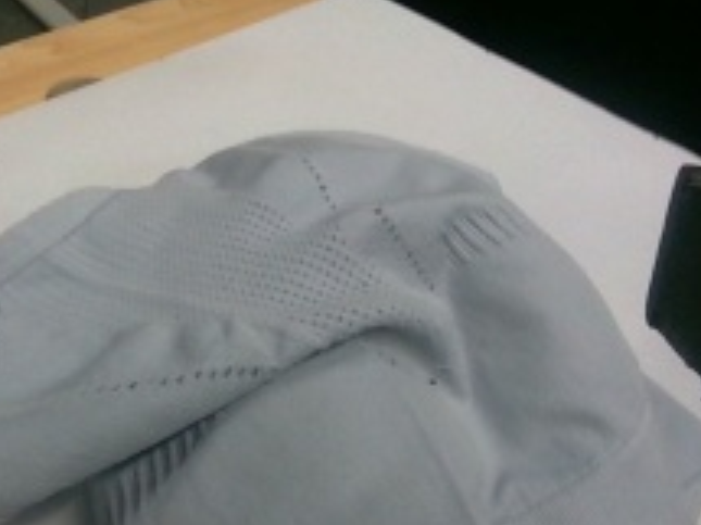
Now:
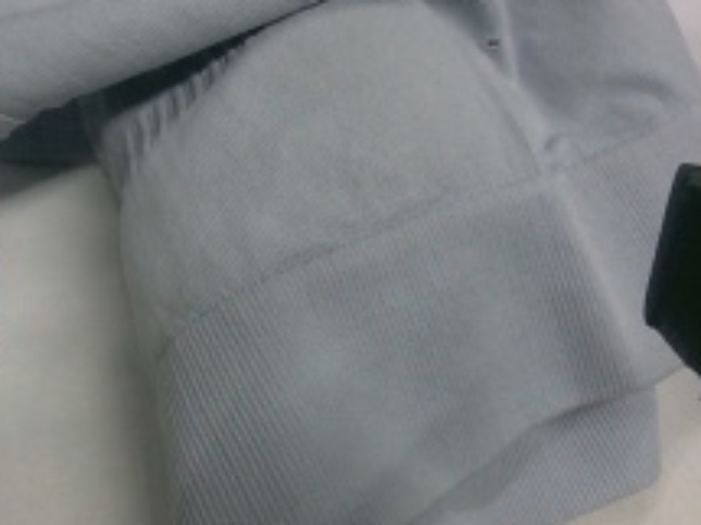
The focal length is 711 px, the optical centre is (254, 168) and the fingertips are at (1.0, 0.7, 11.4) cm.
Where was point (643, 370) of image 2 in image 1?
out of view
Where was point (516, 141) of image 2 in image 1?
[460, 513]
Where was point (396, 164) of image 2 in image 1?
out of view
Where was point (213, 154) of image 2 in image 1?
out of view
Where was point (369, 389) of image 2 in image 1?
out of view
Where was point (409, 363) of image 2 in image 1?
out of view
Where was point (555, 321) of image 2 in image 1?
out of view
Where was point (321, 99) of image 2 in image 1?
[280, 490]
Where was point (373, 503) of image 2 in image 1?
out of view
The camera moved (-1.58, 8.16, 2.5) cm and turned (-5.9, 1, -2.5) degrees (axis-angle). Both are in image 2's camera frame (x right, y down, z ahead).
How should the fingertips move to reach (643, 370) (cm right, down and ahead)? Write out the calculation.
Same point in image 1: out of view, so can't triangulate
Estimated depth ~ 16.4 cm
Right of the camera = (x - centre x) * depth / focal length = (643 - 254) * 16.4 / 711 = 9.0 cm
Down from the camera = (y - centre y) * depth / focal length = (370 - 168) * 16.4 / 711 = 4.7 cm
From the fingertips = (right, down, depth) - fingertips = (9.0, 4.7, 16.4) - (1.0, 0.7, 11.4) = (8.0, 4.0, 5.0) cm
Between the fingers? no
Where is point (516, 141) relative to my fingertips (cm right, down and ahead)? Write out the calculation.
Same point in image 1: (460, 513)
Lens distortion: small
Without the rotation = (460, 513) rotated by (5.9, -1, 2.5) degrees = (425, 433)
Shift in y = 433 - 141 = 292 px
Pixels from centre = 433 - 168 = 265 px
Depth = (focal length * move down - pixels from centre * move ahead) / shift = (711 * 8.16 - 265 * 2.5) / 292 = (5801.76 - 662.5) / 292 = 5139.26 / 292 = 17.6 cm
Right of the camera = (x - centre x) * depth / focal length = (516 - 254) * 17.6 / 711 = 6.5 cm
Down from the camera = (y - centre y) * depth / focal length = (141 - 168) * 17.6 / 711 = -0.7 cm
From the fingertips = (right, down, depth) - fingertips = (6.5, -0.7, 17.6) - (1.0, 0.7, 11.4) = (5.5, -1.4, 6.2) cm
Between the fingers? no
